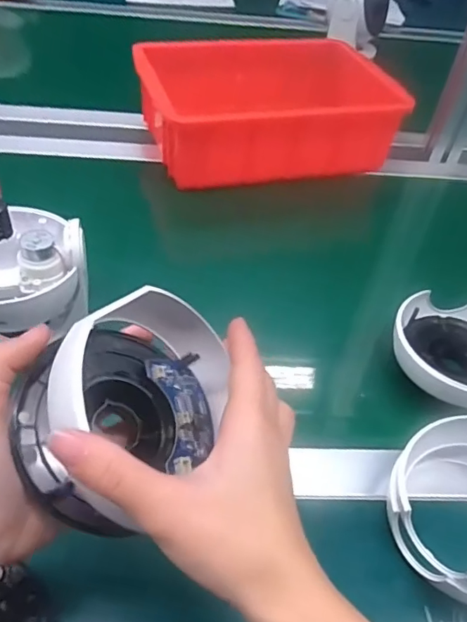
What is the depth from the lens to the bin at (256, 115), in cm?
64.2
